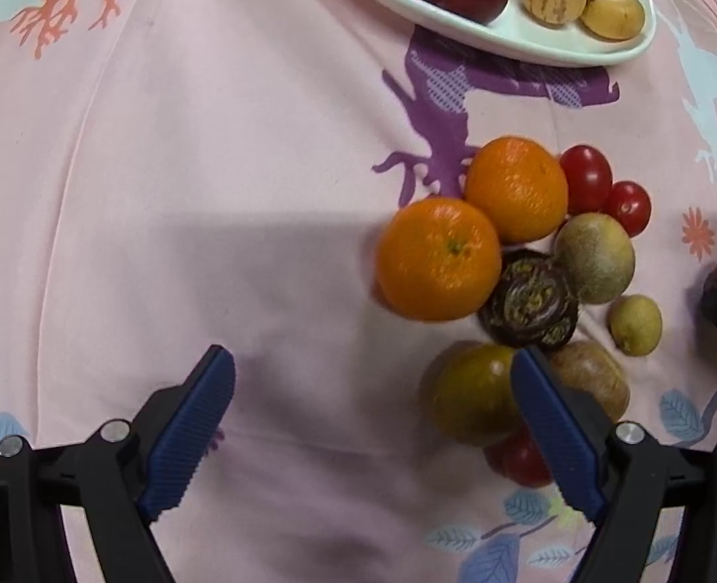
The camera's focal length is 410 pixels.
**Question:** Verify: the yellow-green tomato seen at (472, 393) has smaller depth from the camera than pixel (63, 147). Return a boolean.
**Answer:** true

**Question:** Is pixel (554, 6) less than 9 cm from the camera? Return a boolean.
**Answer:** false

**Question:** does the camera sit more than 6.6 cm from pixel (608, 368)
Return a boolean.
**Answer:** true

